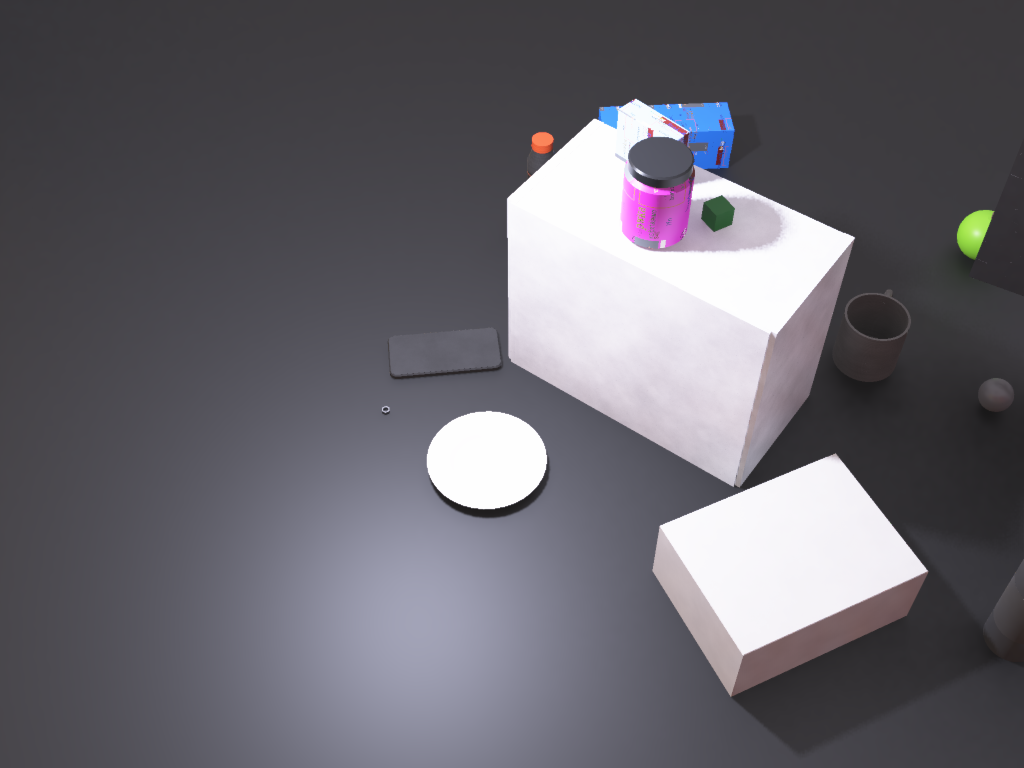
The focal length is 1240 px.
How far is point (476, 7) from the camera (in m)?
2.15
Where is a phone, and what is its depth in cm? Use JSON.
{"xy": [444, 353], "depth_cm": 164.0}
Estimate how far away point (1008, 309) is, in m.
1.70
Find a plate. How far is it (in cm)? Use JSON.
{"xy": [486, 460], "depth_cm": 153.5}
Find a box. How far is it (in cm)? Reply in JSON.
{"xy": [785, 572], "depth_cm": 132.6}
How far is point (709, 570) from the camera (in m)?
1.33
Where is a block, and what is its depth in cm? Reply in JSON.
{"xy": [717, 213], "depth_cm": 137.5}
